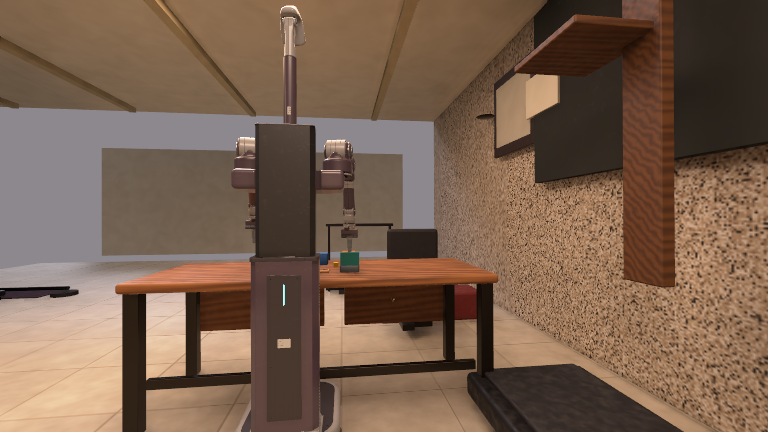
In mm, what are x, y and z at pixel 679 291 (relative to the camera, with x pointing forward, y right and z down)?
(1754, 1600, 409)

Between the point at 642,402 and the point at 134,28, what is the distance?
16.895ft

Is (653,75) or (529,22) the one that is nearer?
(653,75)

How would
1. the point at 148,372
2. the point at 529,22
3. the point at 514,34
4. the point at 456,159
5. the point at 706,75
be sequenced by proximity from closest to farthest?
the point at 706,75 < the point at 148,372 < the point at 529,22 < the point at 514,34 < the point at 456,159

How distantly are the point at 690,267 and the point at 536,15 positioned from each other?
2374 millimetres

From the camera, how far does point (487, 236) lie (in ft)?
13.416

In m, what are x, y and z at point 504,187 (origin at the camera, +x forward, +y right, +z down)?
(3.655, 1.359, -0.321)

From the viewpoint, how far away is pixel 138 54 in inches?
149.10

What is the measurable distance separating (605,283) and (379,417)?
1757mm

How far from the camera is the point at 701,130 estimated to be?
1553 mm

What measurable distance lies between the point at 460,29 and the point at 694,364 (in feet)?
10.610

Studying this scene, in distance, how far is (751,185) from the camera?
1.444 m

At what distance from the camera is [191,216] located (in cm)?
930.3

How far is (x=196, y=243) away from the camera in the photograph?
9.318 m

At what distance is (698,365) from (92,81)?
6.901 m

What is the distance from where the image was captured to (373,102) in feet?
17.718

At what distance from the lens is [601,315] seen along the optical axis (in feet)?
7.498

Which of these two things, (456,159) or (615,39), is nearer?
(615,39)

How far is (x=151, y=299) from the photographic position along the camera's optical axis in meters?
4.168

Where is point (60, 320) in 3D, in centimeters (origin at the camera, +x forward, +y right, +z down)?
(332.6, -332.1, 107.3)

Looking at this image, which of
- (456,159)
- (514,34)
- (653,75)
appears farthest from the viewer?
(456,159)

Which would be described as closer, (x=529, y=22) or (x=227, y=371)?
(x=227, y=371)

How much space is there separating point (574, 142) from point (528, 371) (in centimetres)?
165.7
